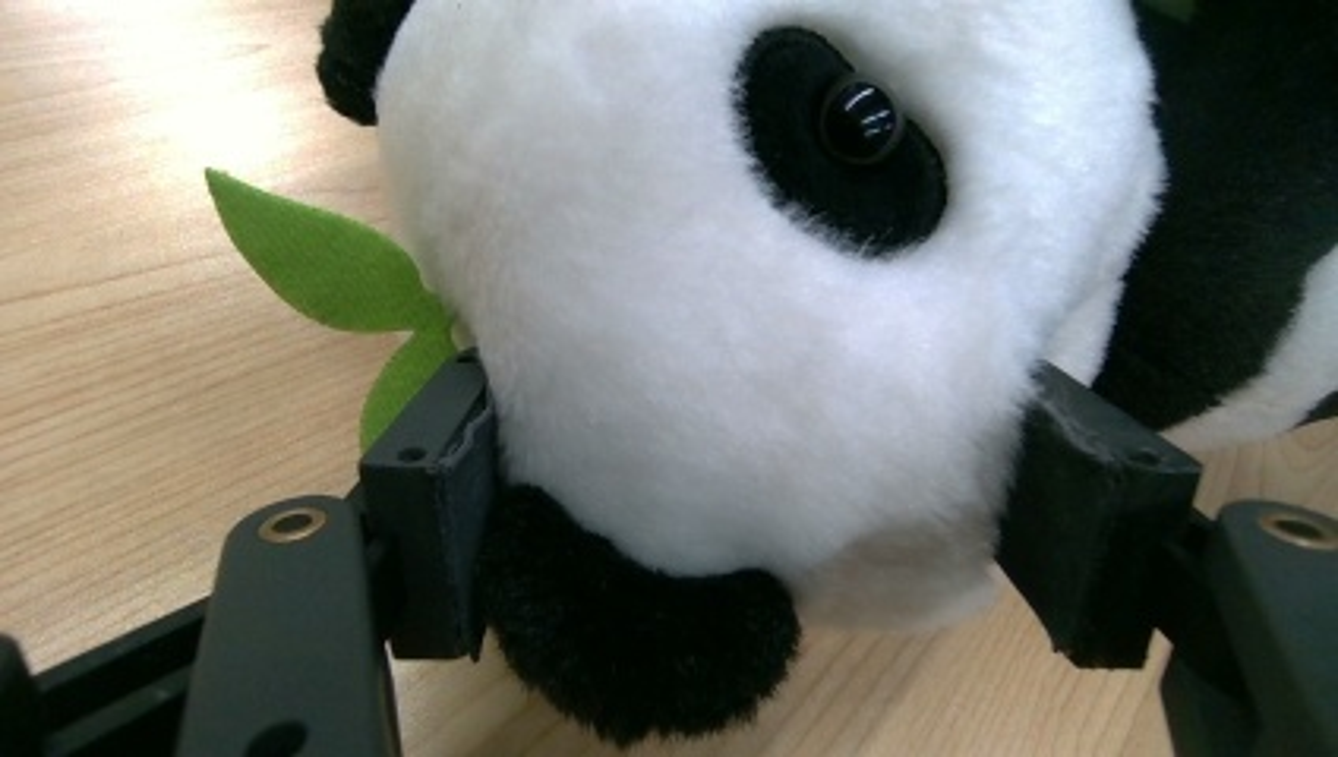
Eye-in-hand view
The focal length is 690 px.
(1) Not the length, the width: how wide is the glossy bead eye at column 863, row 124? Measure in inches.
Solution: About 0.4 in.
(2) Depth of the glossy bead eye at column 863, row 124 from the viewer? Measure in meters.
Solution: The glossy bead eye at column 863, row 124 sits about 0.087 m away.
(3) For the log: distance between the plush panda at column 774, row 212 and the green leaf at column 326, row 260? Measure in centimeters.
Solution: I get 6.3 cm.
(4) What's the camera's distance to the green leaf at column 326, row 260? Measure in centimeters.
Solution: Around 9.7 cm.
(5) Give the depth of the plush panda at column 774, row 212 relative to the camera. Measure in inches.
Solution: I'd say 3.3 in.
